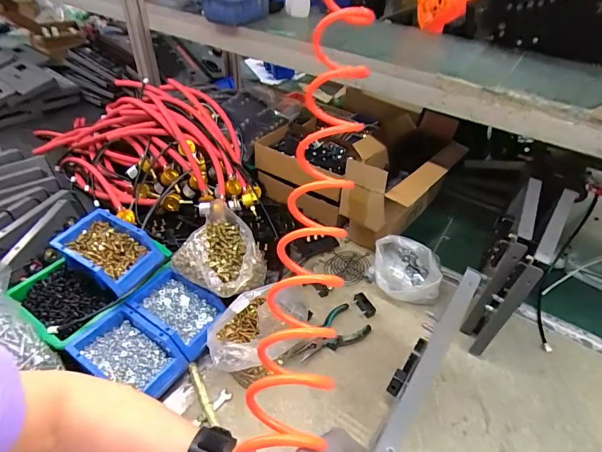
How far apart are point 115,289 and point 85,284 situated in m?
0.099

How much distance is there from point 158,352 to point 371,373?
1.208ft

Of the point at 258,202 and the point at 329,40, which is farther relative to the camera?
the point at 258,202

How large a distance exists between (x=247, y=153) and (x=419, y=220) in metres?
0.527

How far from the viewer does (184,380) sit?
0.601 meters

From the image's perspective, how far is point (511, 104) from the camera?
0.589m

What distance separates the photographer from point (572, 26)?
0.719 m

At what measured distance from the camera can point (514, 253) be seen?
1.834 feet

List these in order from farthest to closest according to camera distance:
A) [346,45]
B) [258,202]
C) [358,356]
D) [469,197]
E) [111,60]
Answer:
[111,60], [469,197], [258,202], [346,45], [358,356]

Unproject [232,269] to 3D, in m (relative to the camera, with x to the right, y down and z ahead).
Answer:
(-0.129, 0.081, 0.678)

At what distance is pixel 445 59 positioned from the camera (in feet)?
2.342

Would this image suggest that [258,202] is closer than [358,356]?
No

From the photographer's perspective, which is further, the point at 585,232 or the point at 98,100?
the point at 98,100

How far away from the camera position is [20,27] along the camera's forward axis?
1668 millimetres

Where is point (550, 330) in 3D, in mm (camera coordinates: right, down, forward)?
(502, 209, 727)

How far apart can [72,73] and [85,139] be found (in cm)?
59.2

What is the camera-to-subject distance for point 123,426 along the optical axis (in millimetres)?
311

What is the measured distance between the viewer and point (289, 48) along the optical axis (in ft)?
2.451

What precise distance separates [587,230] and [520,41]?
44.8 cm

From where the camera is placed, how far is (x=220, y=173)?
88.0cm

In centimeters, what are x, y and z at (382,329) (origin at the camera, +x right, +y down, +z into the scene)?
(16.0, 20.2, 70.7)

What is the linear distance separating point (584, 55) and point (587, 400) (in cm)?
67.1

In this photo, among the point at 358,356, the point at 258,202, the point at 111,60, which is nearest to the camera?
the point at 358,356
